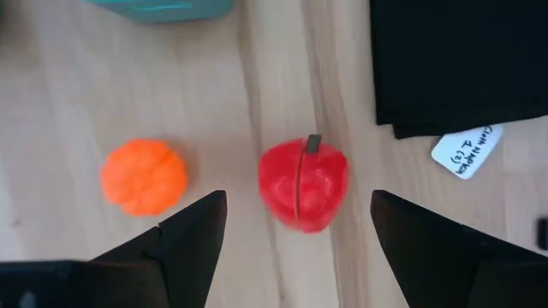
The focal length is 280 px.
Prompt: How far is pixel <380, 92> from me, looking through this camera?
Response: 19.6 cm

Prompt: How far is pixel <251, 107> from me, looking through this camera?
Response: 20.2 cm

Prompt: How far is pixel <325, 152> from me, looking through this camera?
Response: 16.9 cm

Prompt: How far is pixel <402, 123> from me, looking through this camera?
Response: 19.8 cm

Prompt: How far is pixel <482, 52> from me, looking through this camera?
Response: 18.5 cm

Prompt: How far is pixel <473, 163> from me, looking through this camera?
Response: 20.6 cm

